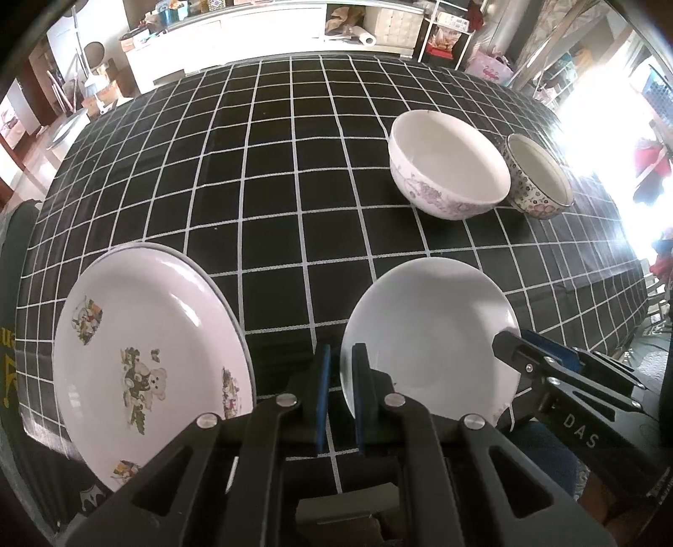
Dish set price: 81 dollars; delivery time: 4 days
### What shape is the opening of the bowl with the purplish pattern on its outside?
Its opening is round.

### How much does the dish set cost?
The dish set costs 81 dollars.

### What depth would a depth sensor at the camera report for the surface at (200, 99)?
In camera coordinates, the surface at (200, 99) has a depth of 0.258 m.

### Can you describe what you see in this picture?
I see a table covered with a black cloth with a white grid, holding a plate with bear pictures, a plain white dish and two patterned bowls, with black gripper jaws in the foreground.

